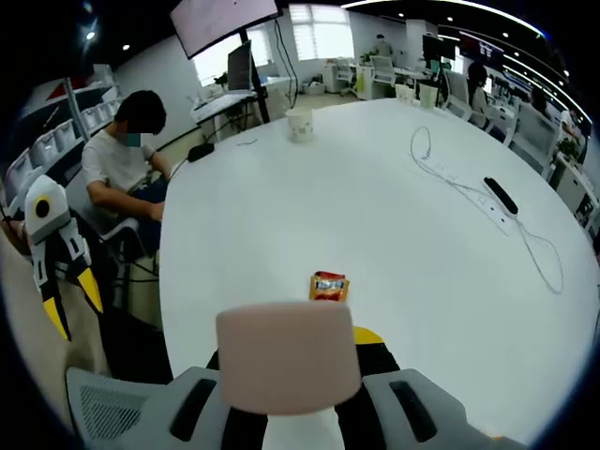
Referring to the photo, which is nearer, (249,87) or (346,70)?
(249,87)

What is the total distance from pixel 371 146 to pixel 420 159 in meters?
0.123

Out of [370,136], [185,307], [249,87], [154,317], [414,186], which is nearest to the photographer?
[185,307]

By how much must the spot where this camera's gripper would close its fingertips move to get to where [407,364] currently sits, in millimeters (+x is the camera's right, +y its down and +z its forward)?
(99, 86, 28)

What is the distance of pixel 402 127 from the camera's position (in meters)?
0.500

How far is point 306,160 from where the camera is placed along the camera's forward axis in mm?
418

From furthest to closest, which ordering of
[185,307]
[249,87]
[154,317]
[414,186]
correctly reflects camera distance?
[154,317]
[249,87]
[414,186]
[185,307]

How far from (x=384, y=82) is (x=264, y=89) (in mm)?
3001

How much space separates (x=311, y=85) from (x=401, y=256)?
4.636 metres

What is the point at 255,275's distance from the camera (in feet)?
0.839

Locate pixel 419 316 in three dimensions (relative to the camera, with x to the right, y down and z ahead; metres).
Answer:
(0.134, 0.098, 0.187)

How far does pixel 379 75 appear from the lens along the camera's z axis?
244.5 centimetres

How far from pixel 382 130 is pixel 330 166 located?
25.5 centimetres

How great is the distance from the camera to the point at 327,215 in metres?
0.306

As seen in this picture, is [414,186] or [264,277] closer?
[264,277]

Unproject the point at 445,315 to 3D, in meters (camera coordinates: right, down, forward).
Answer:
(0.171, 0.100, 0.178)

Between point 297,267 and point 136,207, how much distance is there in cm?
74.6

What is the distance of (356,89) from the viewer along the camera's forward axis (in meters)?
3.084

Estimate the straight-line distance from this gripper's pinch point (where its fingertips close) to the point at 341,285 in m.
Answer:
0.087

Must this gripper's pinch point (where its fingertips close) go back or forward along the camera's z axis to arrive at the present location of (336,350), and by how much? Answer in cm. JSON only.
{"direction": "back", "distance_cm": 7.5}

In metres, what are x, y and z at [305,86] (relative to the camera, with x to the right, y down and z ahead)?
(0.029, -3.324, 3.642)

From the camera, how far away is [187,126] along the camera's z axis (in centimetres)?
332.6

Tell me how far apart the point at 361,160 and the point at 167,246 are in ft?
1.418

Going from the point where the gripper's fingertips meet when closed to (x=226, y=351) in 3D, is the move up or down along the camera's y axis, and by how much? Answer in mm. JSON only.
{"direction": "up", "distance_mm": 18}

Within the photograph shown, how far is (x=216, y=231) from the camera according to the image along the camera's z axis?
1.047ft

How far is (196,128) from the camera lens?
3.455m

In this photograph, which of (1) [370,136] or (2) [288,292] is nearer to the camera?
(2) [288,292]
